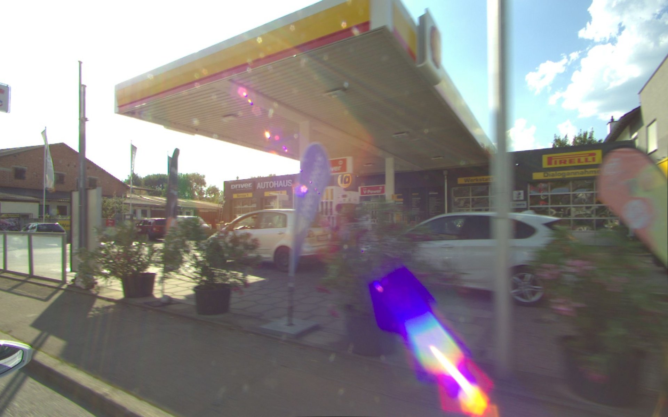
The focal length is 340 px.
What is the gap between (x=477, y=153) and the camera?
17.5 m

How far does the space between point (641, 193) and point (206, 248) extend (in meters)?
4.85

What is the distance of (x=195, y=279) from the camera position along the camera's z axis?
7.44m

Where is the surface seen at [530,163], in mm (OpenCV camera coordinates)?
(10921, -2745, 19059)

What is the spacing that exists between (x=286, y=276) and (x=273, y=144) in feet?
28.9

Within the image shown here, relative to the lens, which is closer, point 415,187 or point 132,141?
point 415,187

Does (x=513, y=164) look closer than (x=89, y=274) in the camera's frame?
Yes

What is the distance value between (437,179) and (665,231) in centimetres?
1916

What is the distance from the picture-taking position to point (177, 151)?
5908mm

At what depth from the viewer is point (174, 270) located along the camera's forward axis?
4232mm

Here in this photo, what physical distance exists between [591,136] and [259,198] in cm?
3925

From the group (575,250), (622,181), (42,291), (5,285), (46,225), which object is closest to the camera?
(575,250)

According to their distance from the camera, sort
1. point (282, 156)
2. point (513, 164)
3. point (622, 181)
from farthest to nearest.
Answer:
point (282, 156)
point (622, 181)
point (513, 164)

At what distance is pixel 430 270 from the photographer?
21.4ft

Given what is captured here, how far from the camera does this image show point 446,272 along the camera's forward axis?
6.42m

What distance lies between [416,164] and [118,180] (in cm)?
4415

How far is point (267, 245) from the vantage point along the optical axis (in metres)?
8.90

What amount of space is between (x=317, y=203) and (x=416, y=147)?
12631 mm

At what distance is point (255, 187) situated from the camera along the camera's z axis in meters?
30.0

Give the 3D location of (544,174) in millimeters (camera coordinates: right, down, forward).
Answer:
(11517, -2128, 18725)

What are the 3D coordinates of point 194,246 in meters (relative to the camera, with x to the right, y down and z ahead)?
(-2.11, 0.46, 5.15)

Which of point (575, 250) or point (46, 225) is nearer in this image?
point (575, 250)

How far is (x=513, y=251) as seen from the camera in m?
2.75
